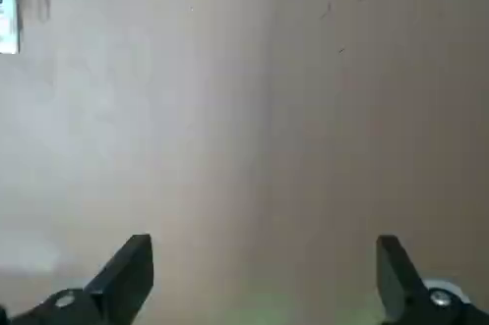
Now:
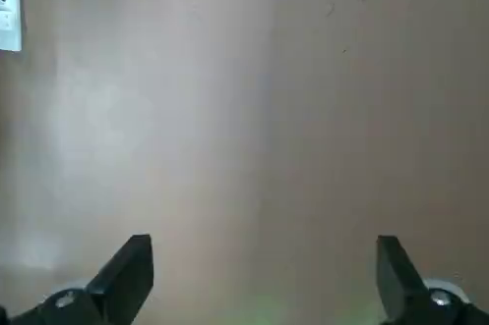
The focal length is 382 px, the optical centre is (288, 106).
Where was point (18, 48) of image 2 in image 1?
[15, 50]
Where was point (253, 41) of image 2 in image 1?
[250, 42]
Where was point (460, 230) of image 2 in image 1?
[458, 229]
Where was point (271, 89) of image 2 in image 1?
[268, 90]
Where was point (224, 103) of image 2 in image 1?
[222, 104]
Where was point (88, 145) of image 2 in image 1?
[85, 146]
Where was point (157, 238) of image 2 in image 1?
[157, 237]
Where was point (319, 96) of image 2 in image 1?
[316, 96]
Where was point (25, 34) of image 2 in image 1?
[22, 37]
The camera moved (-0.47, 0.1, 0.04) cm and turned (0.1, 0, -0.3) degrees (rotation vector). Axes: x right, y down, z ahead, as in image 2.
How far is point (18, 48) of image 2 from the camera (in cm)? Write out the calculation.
Same point in image 1: (15, 50)
Lens distortion: small
Corrected for the turn = (15, 50) rotated by (-0.1, 0, 0.3) degrees = (15, 49)
Shift in x = 15 - 18 = -3 px, too small to triangulate
Depth ≈ 55.8 cm
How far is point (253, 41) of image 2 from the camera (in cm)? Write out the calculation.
Same point in image 1: (250, 42)
Lens distortion: small
Corrected for the turn = (250, 42) rotated by (-0.1, 0, 0.3) degrees = (250, 42)
Shift in x = 250 - 253 = -3 px, too small to triangulate
Depth ≈ 55.2 cm
